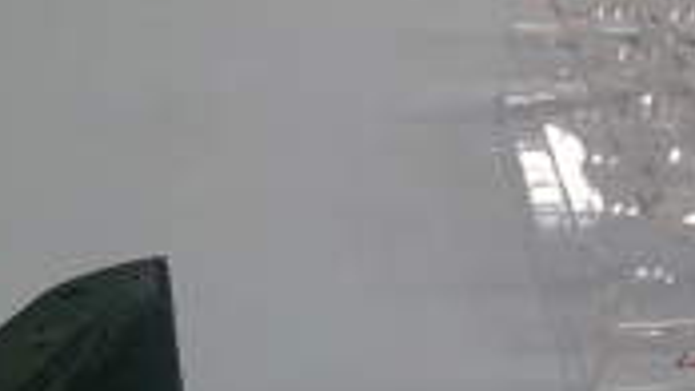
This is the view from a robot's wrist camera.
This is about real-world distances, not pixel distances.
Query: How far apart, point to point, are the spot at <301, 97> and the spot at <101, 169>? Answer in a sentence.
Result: The Euclidean distance from the spot at <301, 97> to the spot at <101, 169> measures 80 mm.
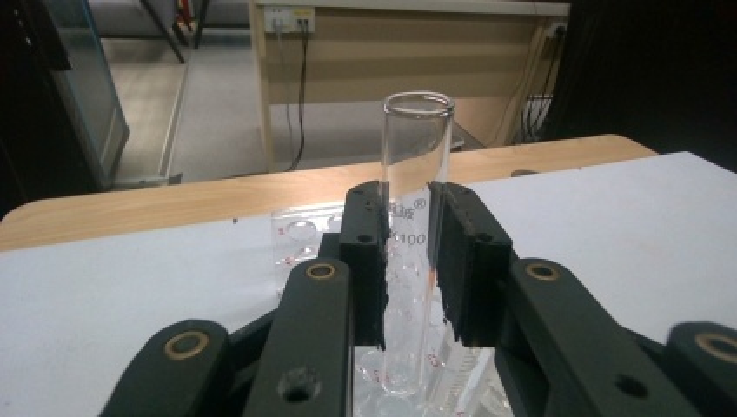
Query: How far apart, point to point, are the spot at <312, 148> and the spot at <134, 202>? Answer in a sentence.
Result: The Euclidean distance from the spot at <312, 148> to the spot at <134, 202> measures 1561 mm.
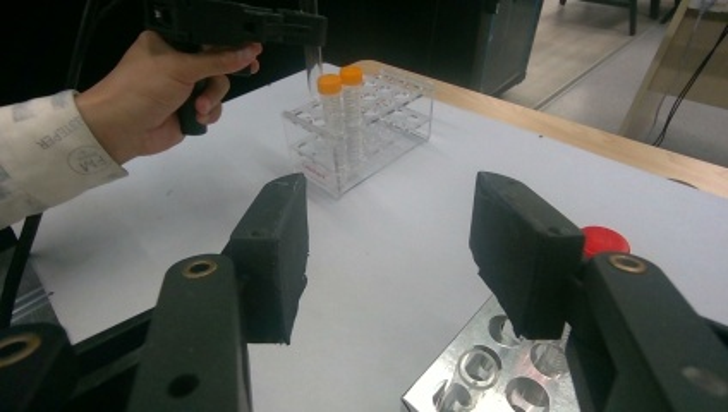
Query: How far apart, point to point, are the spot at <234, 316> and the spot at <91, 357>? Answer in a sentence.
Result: The Euclidean distance from the spot at <234, 316> to the spot at <91, 357> measures 27 mm.
